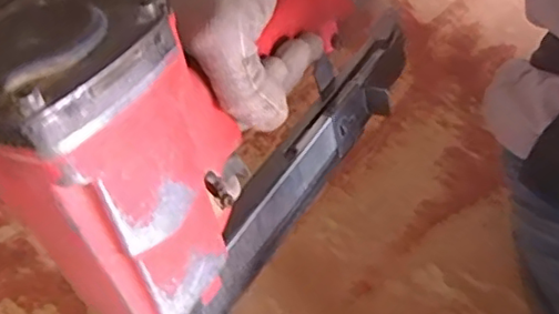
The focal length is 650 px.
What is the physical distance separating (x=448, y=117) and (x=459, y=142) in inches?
1.15

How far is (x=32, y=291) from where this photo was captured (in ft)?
1.573

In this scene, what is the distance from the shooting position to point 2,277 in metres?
0.485

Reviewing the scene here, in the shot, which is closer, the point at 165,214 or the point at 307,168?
the point at 165,214

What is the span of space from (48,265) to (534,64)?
381 mm

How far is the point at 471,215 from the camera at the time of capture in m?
0.535

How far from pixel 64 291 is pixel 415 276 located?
26.2 centimetres

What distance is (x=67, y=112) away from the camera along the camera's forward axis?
0.734ft

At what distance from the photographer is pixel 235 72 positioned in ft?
1.015

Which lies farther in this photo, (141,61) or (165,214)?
(165,214)

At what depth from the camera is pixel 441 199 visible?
54.3cm

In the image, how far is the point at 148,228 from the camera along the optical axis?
0.914 ft

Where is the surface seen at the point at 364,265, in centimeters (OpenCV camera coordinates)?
(6.6, 8.4, 50.4)

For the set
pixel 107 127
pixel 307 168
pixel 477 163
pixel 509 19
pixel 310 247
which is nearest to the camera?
pixel 107 127

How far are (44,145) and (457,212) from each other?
0.389 m

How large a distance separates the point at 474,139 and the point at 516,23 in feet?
0.509

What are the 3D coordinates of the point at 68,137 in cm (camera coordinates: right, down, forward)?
(-7.4, -0.7, 22.8)

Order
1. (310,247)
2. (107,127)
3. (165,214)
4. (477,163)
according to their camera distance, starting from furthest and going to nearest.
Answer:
(477,163)
(310,247)
(165,214)
(107,127)

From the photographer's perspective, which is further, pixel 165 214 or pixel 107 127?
pixel 165 214

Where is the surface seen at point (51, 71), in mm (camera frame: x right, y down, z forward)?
(-82, -31, 233)

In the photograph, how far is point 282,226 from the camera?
457 millimetres

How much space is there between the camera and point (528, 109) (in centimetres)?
42.5

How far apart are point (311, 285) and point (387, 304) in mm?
58
